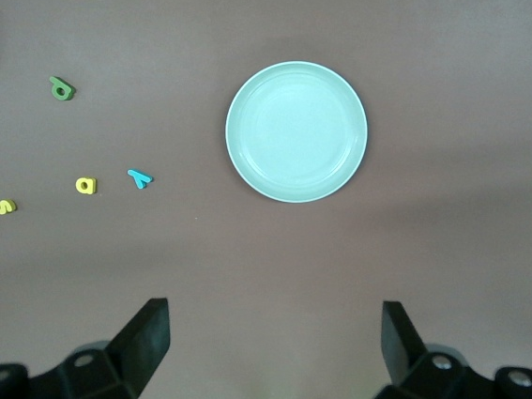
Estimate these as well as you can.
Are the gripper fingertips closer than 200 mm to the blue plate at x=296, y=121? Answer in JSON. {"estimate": false}
